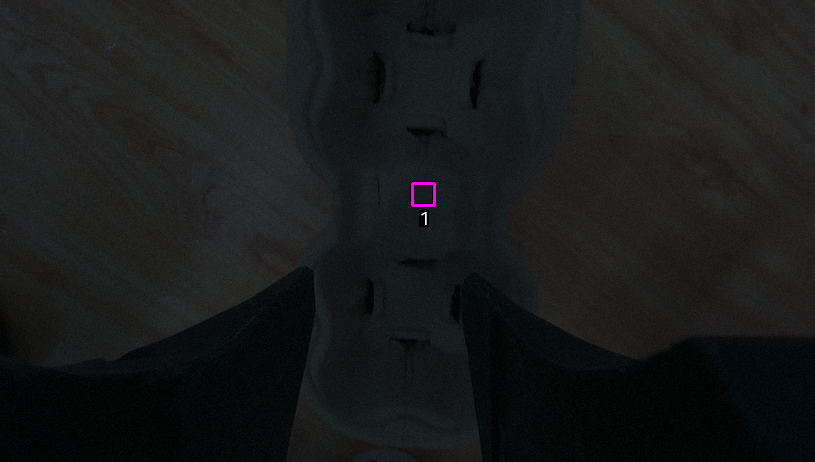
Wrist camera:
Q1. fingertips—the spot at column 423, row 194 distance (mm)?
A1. 37 millimetres

